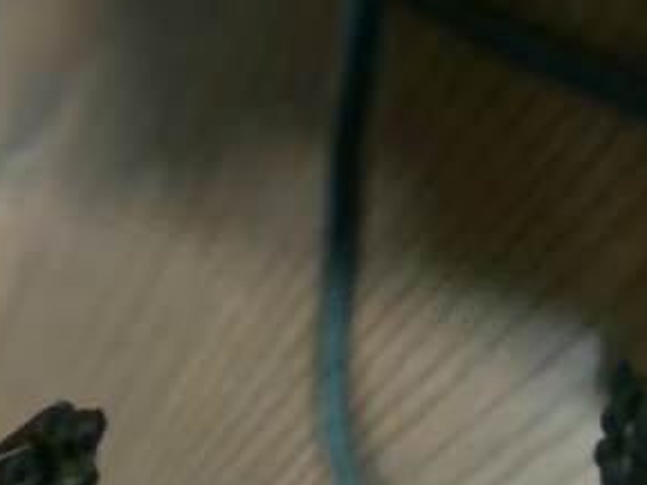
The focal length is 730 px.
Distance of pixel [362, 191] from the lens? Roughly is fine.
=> 4 inches.
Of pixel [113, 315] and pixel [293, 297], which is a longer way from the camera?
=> Pixel [113, 315].
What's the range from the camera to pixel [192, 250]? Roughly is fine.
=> 5 inches.
